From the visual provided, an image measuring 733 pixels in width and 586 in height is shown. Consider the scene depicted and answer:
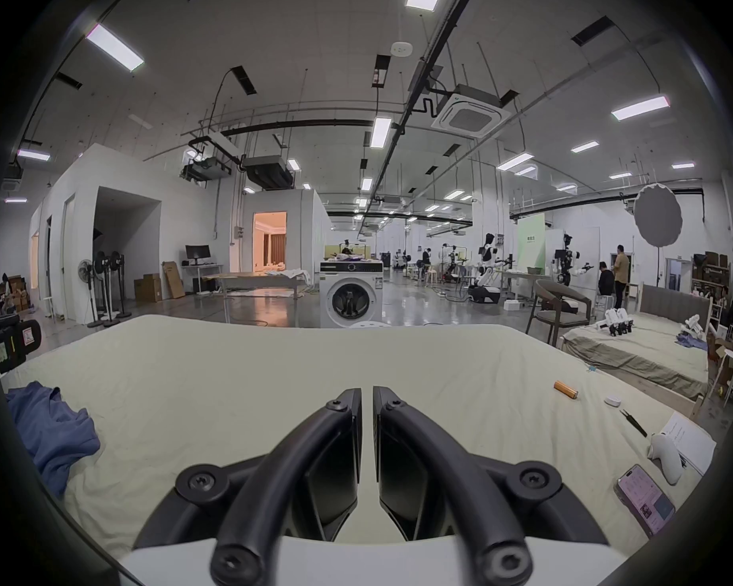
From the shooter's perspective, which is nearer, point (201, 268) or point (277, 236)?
point (201, 268)

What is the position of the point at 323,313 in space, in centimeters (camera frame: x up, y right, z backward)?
(-19.2, -40.6, -211.4)

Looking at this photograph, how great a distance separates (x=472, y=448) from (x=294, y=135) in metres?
8.811

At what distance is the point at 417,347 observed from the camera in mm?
765

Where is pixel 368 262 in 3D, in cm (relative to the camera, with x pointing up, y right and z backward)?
(28.1, 2.0, -208.5)

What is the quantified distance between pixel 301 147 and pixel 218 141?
15.739ft

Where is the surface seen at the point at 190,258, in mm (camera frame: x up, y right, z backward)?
(879, -4471, -4574)

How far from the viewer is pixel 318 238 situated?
24.394 feet

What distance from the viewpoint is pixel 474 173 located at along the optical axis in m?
6.436

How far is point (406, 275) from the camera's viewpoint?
26.350ft

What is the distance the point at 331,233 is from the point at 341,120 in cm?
460.7

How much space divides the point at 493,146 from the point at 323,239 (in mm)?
7078

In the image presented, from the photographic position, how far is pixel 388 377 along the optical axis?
1.829 feet

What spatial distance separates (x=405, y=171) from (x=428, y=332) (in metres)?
9.342

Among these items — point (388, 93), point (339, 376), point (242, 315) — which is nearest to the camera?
point (339, 376)

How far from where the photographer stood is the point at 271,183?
230.75 inches

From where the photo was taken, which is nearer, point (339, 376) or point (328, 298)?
point (339, 376)

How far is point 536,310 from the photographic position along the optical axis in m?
3.963

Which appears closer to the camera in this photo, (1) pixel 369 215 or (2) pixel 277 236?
(2) pixel 277 236

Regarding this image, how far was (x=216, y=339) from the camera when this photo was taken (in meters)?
0.737

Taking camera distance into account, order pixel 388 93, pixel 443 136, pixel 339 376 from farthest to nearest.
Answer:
pixel 443 136
pixel 388 93
pixel 339 376

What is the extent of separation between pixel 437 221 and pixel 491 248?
13.348ft

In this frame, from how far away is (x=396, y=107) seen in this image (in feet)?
14.704
